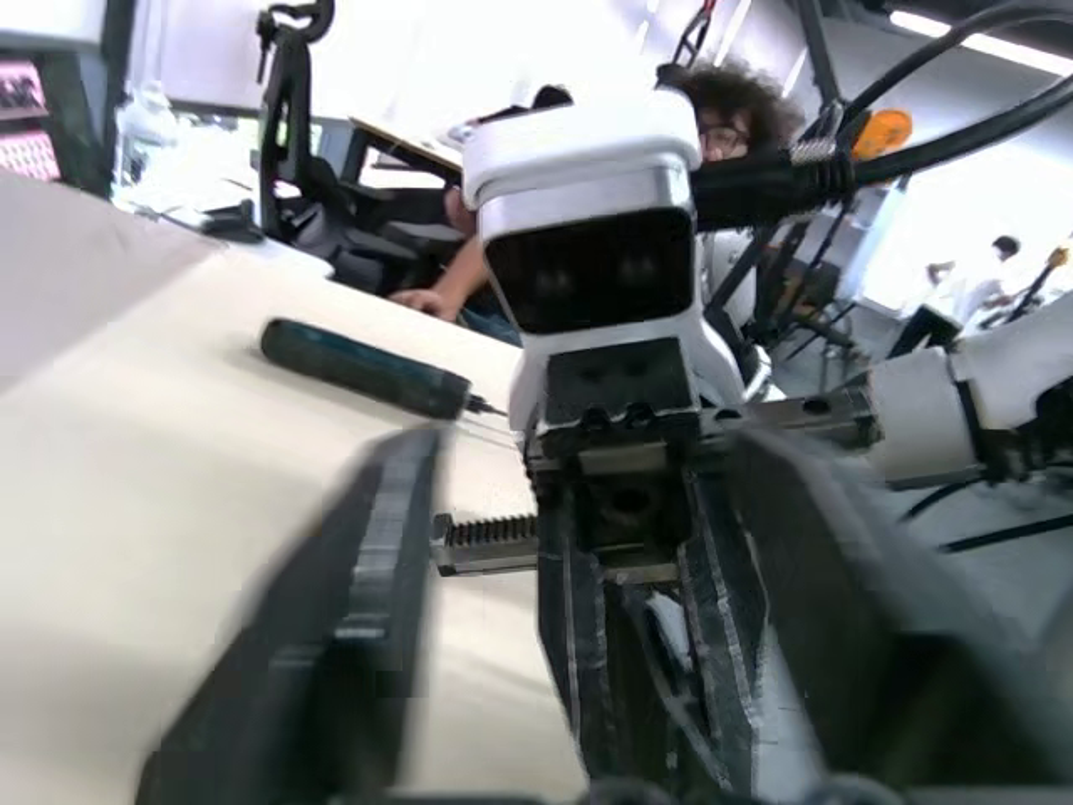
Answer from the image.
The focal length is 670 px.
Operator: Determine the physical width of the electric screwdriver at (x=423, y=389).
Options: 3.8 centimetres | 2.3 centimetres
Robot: 3.8 centimetres
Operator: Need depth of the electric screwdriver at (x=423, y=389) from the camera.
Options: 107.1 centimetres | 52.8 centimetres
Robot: 52.8 centimetres
